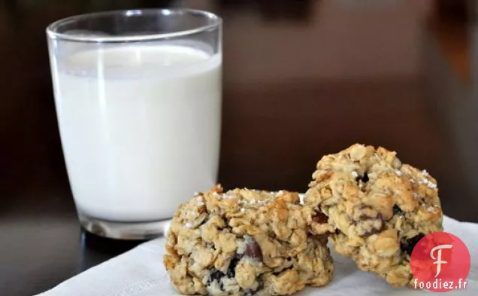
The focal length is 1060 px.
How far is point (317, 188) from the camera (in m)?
0.371
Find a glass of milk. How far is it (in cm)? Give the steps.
Position in the image: (137, 113)
Edges: (130, 237), (146, 9)
Size in pixels = √((146 - 130)² + (237 - 9)²) = 229 px
True size ≈ 9.5 cm
Distance from the camera = focal length · true size / size in pixels = 1060 · 9.5 / 229 = 44.0 cm
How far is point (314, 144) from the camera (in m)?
0.535
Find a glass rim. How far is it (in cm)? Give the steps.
Position in the image: (130, 13)
Edges: (47, 31), (222, 19)
Size in pixels = √((222 - 47)² + (31 - 19)²) = 175 px
True size ≈ 7.5 cm
Distance from the camera = focal length · true size / size in pixels = 1060 · 7.5 / 175 = 45.4 cm
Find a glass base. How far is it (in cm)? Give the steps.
Position in the image: (124, 228)
Edges: (81, 225), (167, 230)
Size in pixels = √((167 - 81)² + (230 - 225)²) = 86 px
True size ≈ 3.6 cm
Distance from the camera = focal length · true size / size in pixels = 1060 · 3.6 / 86 = 44.4 cm
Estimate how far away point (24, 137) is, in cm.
56.8
